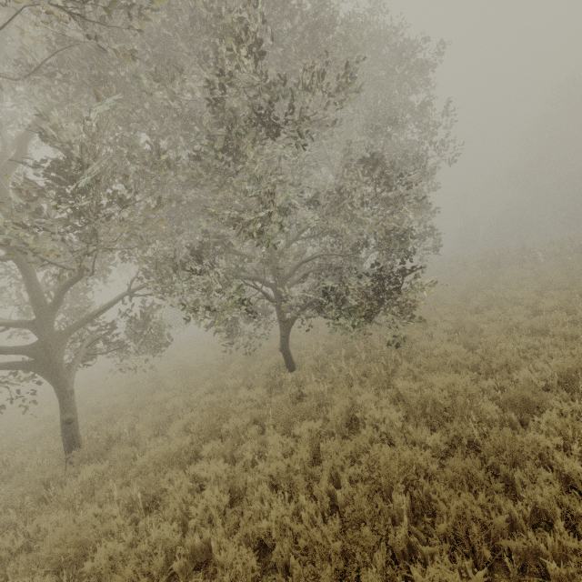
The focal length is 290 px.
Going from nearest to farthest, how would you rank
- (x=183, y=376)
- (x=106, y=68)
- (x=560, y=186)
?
(x=106, y=68) < (x=183, y=376) < (x=560, y=186)

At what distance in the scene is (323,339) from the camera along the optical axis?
13.6 metres

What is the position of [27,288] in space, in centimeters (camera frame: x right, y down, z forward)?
(-670, -6, 740)

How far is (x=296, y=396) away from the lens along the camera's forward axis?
8148 millimetres

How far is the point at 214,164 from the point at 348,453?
6.95 meters

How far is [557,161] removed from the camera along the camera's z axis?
1371 inches

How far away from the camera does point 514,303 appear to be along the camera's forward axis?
11836 millimetres

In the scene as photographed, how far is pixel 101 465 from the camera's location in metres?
6.88

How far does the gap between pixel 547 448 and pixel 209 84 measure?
760 centimetres

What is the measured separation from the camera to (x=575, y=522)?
3027mm

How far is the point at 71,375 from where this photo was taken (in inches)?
302

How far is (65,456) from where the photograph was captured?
719 cm

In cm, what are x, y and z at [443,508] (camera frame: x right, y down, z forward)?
(166, 238, 318)

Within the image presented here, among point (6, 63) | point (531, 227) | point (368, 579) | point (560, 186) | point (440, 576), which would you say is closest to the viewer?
point (440, 576)

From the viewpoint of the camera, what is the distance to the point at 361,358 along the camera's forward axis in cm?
916

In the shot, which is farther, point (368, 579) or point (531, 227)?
point (531, 227)

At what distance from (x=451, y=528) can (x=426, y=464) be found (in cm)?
87

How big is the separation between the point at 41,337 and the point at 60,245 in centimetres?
404

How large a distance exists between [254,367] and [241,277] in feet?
14.8

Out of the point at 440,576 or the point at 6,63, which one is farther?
the point at 6,63

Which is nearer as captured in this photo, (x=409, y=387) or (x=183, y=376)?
(x=409, y=387)

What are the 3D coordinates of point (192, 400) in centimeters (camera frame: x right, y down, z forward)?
(-322, 358, 951)
